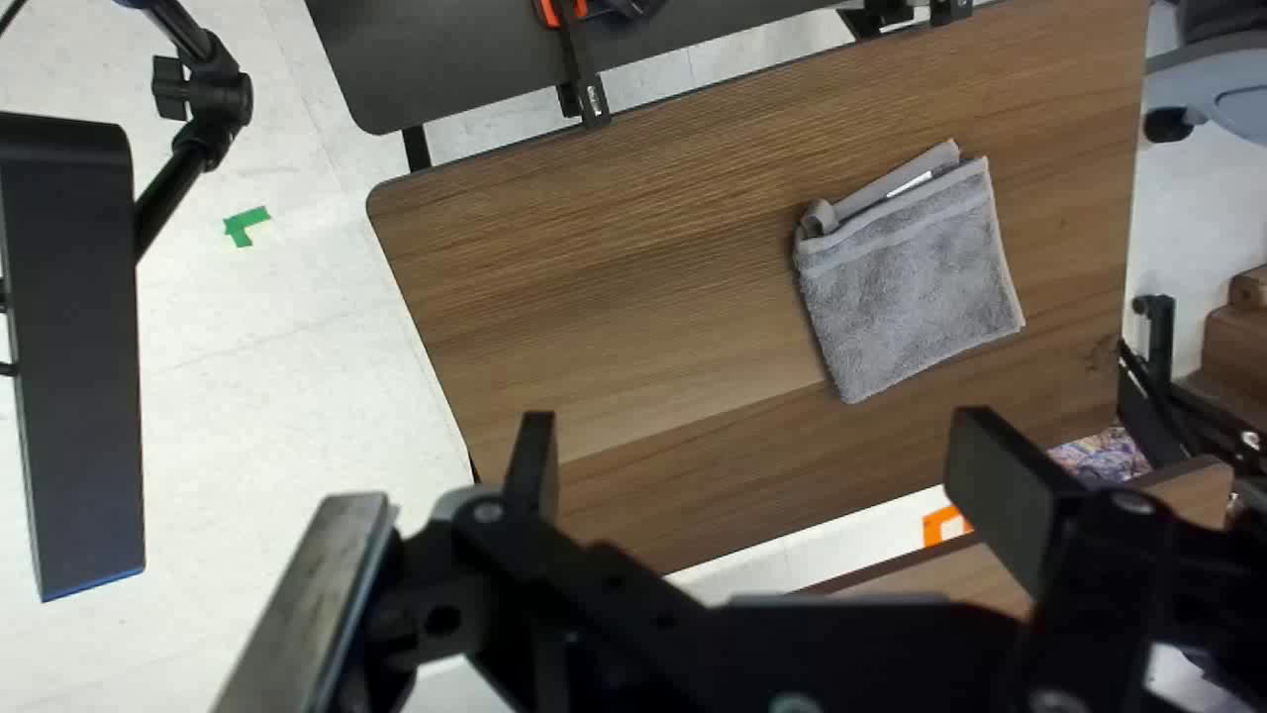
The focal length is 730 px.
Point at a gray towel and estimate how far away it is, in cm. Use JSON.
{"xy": [899, 260], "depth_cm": 62.4}
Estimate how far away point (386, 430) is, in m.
1.495
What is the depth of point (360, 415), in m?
1.469
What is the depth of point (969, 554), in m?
0.761
